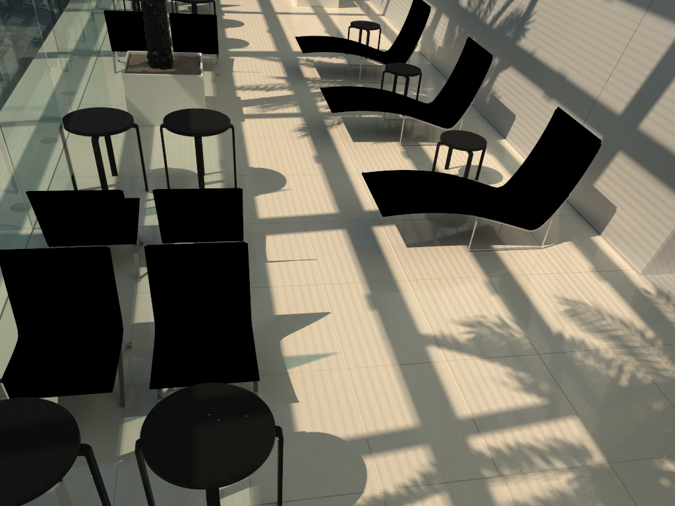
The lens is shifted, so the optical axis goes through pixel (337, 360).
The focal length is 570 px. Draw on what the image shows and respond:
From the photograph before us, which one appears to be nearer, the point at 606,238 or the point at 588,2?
the point at 606,238

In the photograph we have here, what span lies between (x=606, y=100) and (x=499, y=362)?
387 centimetres

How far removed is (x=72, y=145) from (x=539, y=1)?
6472mm

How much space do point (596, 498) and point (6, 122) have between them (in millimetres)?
5522

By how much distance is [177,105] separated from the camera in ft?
24.8

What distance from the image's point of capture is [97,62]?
723 cm

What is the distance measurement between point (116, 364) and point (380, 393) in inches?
74.3

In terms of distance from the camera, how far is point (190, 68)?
7597 millimetres

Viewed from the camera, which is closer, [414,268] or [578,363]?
[578,363]

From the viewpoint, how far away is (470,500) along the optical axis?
3.68m

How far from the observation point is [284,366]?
446 centimetres

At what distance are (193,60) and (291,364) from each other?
5584 mm

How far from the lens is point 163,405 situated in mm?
3050

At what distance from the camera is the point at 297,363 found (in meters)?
4.49

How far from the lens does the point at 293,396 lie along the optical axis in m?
4.23

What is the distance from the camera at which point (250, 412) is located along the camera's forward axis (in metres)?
3.06

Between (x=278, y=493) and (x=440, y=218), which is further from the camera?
(x=440, y=218)

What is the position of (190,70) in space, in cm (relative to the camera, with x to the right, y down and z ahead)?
(-194, -382, 757)

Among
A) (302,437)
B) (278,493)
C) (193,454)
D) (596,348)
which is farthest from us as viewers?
(596,348)

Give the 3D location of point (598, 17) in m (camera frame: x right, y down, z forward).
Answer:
(3.06, -4.02, 6.75)

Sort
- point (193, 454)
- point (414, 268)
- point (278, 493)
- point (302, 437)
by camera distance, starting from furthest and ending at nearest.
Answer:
1. point (414, 268)
2. point (302, 437)
3. point (278, 493)
4. point (193, 454)

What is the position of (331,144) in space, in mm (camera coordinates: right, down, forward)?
(-75, -2879, 7681)

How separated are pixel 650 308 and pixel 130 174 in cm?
570
